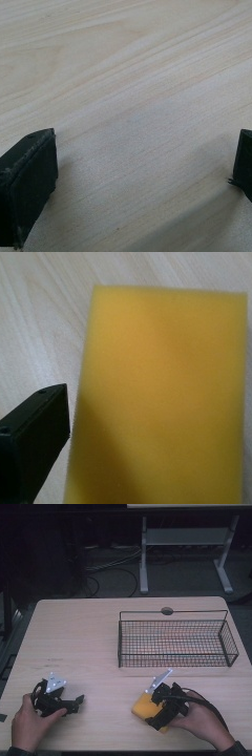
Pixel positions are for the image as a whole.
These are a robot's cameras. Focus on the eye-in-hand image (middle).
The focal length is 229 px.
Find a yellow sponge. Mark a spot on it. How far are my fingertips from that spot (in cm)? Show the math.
Where the fingertips would meet: at (159, 391), depth ≈ 11.2 cm
Yellow sponge: at (161, 394), depth ≈ 9.7 cm
Forward = object depth - fingertip depth = 9.7 - 11.2 = -1.5 cm
Right of the fingertips ≈ 0.0 cm
Down from the fingertips ≈ 0.0 cm
Distance = sqrt(forward^2 + right^2 + down^2) = sqrt((-1.5)^2 + 0.0^2 + 0.0^2) = 1.5 cm
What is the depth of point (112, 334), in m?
0.102
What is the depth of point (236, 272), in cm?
13.1
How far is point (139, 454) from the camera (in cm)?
9.4
